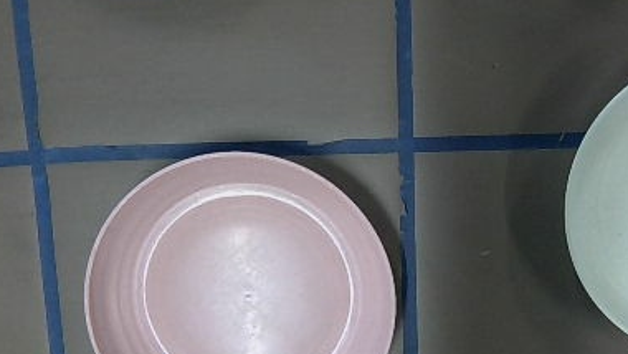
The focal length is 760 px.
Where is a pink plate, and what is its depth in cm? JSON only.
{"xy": [240, 293], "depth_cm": 51.6}
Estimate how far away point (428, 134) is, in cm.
50.1
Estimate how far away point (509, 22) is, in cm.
48.9
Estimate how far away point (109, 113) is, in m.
0.497
